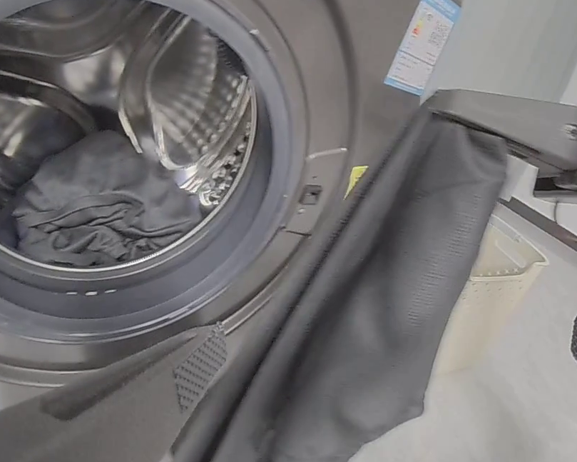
(1) Give the depth of the surface at x=352, y=31 relative to the camera.
a. 28.7 centimetres
b. 50.0 centimetres
Solution: a.
(2) What distance separates the surface at x=133, y=99 from the camera?
a. 24.7 centimetres
b. 51.2 centimetres
Solution: b.
(3) Find the depth of the surface at x=121, y=93.
a. 49.4 centimetres
b. 73.1 centimetres
Solution: a.
(4) How far does the camera sit from the surface at x=130, y=288?
a. 73.3 centimetres
b. 23.7 centimetres
c. 41.6 centimetres
d. 13.4 centimetres
Solution: c.
(5) Order the surface at x=272, y=47 and the surface at x=347, y=121 by distance to the camera: which is closest?
a. the surface at x=347, y=121
b. the surface at x=272, y=47
Solution: b.
